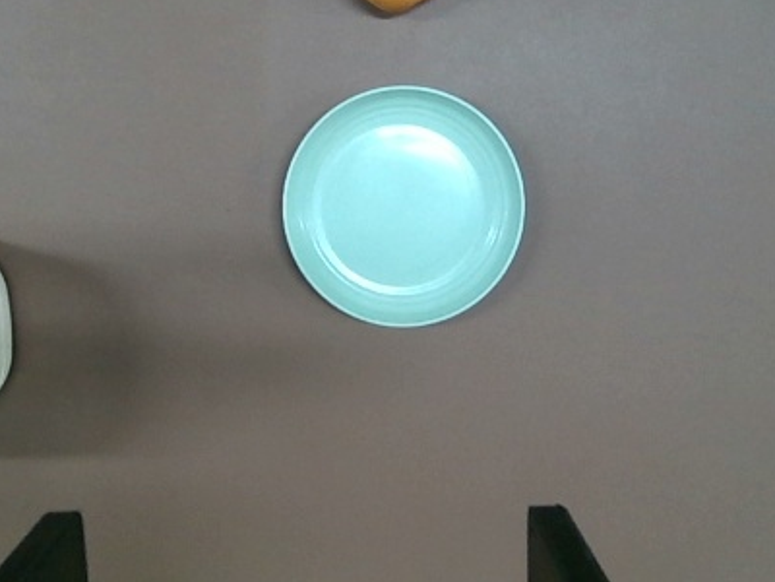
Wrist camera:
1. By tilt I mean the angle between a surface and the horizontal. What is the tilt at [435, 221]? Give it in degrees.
1 deg
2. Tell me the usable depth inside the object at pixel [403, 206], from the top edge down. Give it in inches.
0.6 inches
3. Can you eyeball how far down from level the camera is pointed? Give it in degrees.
79 deg
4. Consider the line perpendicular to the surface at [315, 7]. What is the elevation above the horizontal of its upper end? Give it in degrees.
90 deg
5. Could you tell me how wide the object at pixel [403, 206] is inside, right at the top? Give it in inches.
7.2 inches
